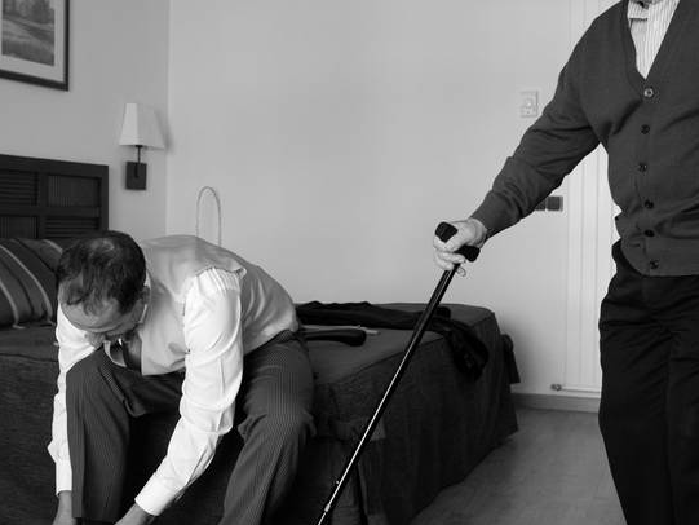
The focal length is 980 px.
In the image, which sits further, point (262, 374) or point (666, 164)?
point (262, 374)

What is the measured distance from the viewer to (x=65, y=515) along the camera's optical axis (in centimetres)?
208

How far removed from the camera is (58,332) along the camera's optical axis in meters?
2.26

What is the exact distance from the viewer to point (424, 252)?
5.08m

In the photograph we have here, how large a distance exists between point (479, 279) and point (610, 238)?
0.66 meters

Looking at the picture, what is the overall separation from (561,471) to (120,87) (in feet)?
9.68

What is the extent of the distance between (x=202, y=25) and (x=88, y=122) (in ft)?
3.50

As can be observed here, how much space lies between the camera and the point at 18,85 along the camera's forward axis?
168 inches

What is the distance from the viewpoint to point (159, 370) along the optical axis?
7.29ft

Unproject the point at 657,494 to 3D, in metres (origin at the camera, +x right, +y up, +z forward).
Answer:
(0.62, -0.47, 2.03)

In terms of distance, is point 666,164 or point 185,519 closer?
point 666,164

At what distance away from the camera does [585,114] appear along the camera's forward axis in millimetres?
2046

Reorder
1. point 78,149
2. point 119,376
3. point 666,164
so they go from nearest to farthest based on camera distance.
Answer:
point 666,164 < point 119,376 < point 78,149

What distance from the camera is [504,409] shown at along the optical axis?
3929 mm

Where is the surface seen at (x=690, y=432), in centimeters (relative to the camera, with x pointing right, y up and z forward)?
(62, -31, 184)

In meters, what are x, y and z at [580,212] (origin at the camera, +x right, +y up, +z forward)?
(1.10, 0.24, 4.76)

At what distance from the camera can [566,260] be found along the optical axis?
4.80m

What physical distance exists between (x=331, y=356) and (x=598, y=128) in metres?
1.04

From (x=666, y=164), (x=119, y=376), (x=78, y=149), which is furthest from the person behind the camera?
(x=78, y=149)

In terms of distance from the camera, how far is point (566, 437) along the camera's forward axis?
4183mm

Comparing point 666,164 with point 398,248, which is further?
point 398,248

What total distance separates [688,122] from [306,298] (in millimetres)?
3656

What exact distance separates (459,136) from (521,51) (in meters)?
0.51
